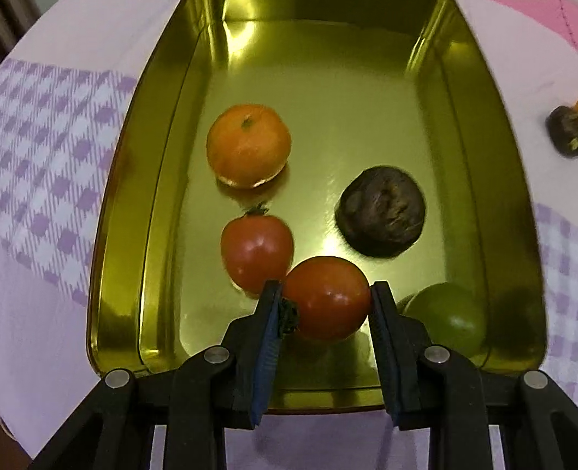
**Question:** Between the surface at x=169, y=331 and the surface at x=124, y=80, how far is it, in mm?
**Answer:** 163 mm

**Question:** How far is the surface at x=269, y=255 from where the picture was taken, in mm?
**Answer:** 134 mm

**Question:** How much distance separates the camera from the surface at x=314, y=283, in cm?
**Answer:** 10.6 cm

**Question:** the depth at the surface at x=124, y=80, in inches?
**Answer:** 7.6 in

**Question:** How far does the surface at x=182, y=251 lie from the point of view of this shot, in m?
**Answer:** 0.160 m

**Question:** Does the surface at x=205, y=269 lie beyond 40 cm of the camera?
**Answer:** no

